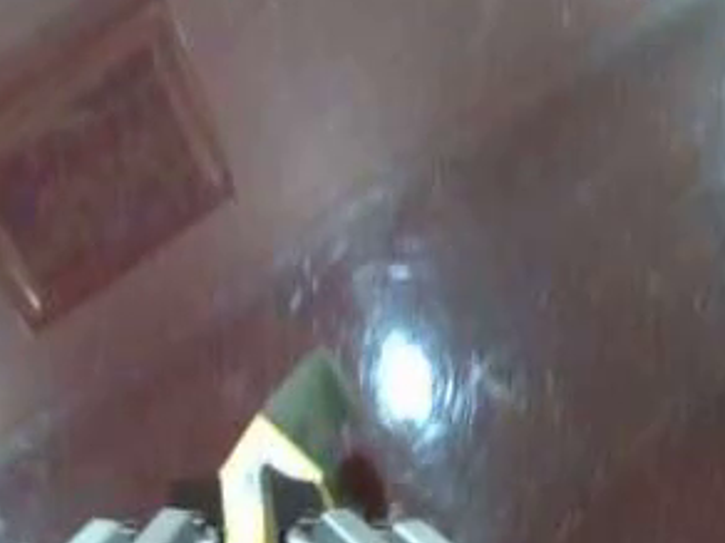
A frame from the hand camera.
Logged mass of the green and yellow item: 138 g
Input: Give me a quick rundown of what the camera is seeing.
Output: The view is a blurry look at a glossy reddish-brown surface with a bright white light reflection on it. A green and yellow item with a pointed end is at the bottom near the grey gripper tips. A recessed or framed rectangular panel shows at the upper left.
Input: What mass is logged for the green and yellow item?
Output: 138 g
Input: Is it more than 190 millimeters from the camera to the spot at pixel column 53, row 340? (yes/no)
Output: Yes.
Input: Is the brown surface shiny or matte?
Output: Shiny
Input: please estimate depth for the spot at column 592, row 276
[millimeters]
Output: 395
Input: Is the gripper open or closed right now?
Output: Looks open
Input: Where along the depth axis is the spot at pixel column 681, row 328, counting from the camera (millimeters)?
Output: 373
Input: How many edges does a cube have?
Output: A cube has 12 edges.
